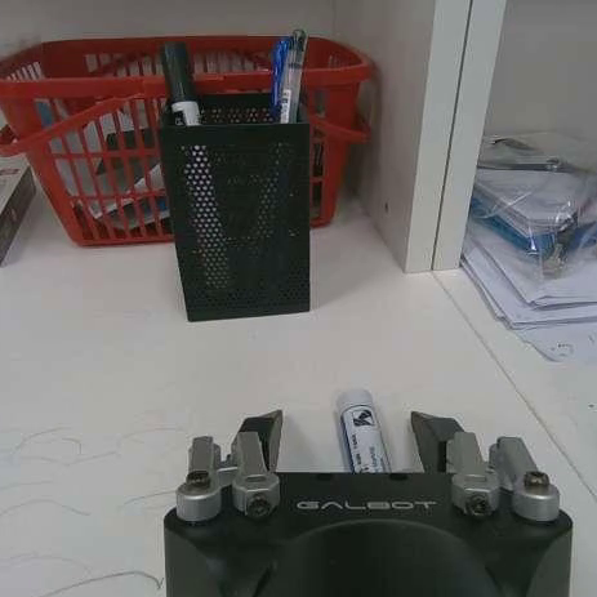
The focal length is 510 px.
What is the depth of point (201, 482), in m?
0.121
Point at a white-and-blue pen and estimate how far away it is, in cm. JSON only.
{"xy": [359, 433], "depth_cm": 20.9}
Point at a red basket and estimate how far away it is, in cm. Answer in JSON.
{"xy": [99, 124], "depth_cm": 29.9}
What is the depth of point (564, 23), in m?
0.502
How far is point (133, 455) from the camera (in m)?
0.217
